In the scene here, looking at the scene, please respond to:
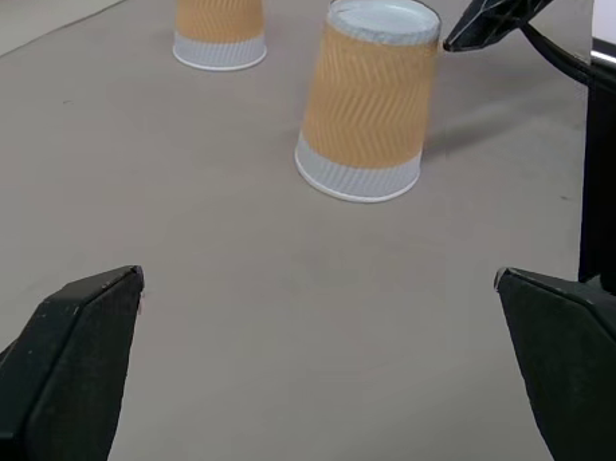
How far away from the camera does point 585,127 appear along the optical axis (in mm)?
358

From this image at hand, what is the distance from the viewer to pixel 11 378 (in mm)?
61

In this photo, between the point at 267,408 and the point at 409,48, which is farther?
the point at 409,48

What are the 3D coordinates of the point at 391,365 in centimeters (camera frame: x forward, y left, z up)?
(20.6, -3.2, -5.2)

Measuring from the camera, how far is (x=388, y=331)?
0.219 metres

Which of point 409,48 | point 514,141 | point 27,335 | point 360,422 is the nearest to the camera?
point 27,335

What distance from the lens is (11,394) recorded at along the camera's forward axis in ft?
0.194

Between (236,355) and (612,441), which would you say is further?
(236,355)

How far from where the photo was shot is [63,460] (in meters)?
0.063

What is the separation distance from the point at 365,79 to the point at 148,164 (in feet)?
0.414

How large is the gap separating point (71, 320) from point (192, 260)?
170 mm

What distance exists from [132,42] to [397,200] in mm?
254

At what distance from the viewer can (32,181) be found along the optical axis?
0.888 feet

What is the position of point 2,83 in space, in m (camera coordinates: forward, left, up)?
(0.343, 0.204, 0.099)

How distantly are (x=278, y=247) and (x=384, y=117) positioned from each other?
82 millimetres

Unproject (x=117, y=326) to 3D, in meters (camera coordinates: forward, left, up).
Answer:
(0.086, 0.032, -0.016)

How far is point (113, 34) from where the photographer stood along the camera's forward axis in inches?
16.32

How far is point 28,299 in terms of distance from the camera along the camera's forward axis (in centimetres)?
21.3

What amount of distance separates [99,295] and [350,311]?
0.156 meters

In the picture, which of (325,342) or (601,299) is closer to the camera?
(601,299)

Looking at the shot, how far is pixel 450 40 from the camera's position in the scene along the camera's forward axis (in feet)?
0.871

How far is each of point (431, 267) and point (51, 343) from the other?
8.05 inches

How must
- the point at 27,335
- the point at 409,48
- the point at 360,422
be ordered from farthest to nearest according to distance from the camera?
the point at 409,48
the point at 360,422
the point at 27,335
